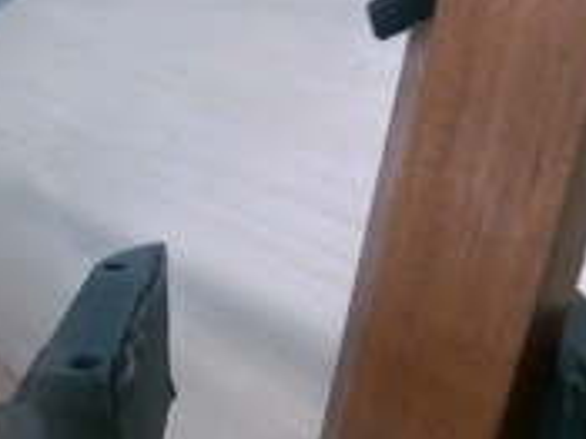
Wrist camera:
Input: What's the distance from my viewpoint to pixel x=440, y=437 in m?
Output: 0.075m
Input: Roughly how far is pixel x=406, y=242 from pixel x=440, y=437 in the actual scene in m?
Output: 0.020m
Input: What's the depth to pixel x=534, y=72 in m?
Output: 0.068m
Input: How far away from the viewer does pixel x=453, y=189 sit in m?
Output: 0.072m
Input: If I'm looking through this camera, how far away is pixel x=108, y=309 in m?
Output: 0.081m
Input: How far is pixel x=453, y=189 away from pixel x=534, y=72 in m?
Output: 0.013m
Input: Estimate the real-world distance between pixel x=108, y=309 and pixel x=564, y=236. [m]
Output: 0.048m
